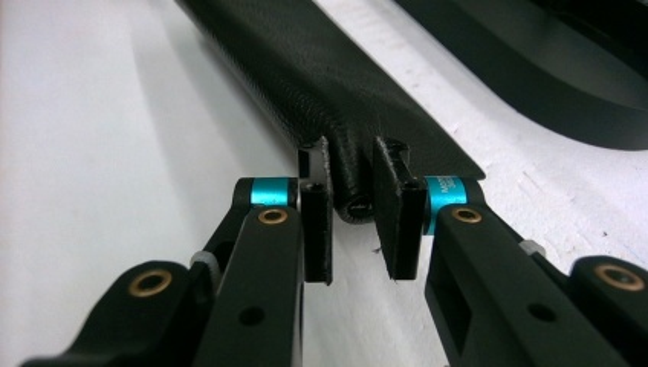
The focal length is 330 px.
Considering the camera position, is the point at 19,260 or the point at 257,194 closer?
the point at 257,194

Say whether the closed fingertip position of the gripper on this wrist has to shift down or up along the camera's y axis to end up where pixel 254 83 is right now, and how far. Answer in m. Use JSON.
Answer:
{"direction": "up", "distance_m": 0.053}

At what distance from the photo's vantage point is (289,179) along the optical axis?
0.095m

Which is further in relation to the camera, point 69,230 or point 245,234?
point 69,230

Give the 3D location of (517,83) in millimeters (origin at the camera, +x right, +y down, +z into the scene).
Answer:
(119, -61, 203)

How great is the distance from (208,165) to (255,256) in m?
0.108

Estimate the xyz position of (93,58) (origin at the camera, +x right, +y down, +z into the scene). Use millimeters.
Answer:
(-138, -75, 198)

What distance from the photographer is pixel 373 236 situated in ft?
0.482

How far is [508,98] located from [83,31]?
0.277 meters

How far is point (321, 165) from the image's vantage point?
93mm

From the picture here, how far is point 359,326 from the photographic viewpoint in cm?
12.4

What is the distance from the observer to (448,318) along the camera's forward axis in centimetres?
7.4

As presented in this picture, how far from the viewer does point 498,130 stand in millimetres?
198

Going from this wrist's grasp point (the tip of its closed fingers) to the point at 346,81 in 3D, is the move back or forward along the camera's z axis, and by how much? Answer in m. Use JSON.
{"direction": "forward", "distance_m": 0.047}

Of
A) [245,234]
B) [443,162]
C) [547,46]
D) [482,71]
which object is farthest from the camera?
[547,46]

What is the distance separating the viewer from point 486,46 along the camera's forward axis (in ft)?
0.698

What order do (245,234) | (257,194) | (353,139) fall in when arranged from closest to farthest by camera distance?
1. (245,234)
2. (257,194)
3. (353,139)

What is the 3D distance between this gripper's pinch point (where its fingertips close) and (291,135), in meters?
0.041

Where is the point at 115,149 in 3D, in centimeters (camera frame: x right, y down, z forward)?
(-10.1, -1.6, 16.0)

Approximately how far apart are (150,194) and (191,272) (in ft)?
0.325

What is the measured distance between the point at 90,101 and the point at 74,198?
0.063 m

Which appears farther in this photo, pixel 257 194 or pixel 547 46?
pixel 547 46

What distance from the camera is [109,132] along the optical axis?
0.166 m

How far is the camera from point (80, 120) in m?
0.169

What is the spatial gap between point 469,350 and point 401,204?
0.112ft

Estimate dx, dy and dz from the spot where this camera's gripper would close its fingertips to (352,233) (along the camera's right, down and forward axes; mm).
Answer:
(4, 16, 34)
